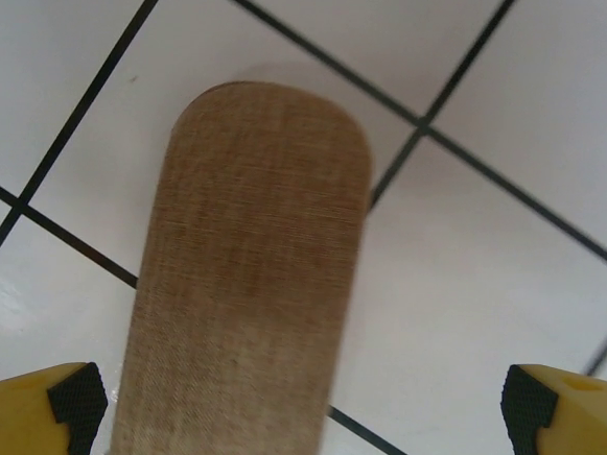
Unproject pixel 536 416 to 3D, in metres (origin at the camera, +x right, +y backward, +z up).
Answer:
(0.047, -0.083, -0.038)

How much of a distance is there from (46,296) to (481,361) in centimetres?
15.4

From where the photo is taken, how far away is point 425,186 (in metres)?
0.142

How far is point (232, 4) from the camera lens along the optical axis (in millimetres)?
138

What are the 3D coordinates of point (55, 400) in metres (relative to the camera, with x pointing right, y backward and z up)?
(-0.047, -0.076, -0.033)

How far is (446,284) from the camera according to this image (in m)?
0.144

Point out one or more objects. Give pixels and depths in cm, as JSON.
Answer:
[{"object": "pencil case", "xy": [257, 274], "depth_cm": 11.4}]

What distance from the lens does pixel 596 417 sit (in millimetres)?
67

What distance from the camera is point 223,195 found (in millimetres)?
114

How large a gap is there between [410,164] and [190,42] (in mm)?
85

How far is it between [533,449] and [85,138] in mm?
154

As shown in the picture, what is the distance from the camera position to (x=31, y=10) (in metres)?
0.137

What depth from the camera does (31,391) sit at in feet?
0.243

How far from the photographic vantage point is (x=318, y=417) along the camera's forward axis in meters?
0.118

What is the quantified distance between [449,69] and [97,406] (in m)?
0.143
